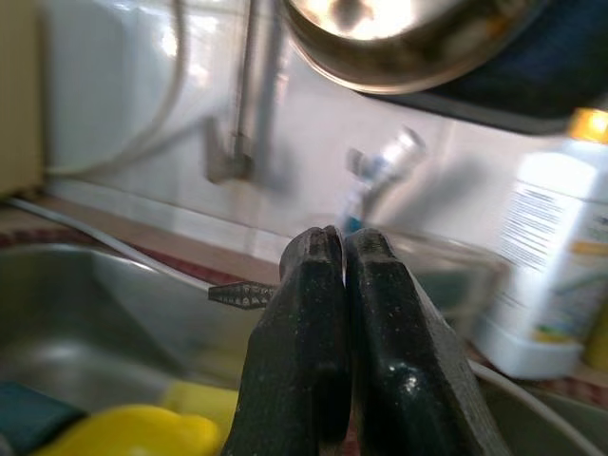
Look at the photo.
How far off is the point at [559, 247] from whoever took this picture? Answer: 29.3 cm
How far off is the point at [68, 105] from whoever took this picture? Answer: 50.6 cm
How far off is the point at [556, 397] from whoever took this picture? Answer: 32.8 cm
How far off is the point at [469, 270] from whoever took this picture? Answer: 31.7 cm
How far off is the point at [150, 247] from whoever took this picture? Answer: 45.7 cm
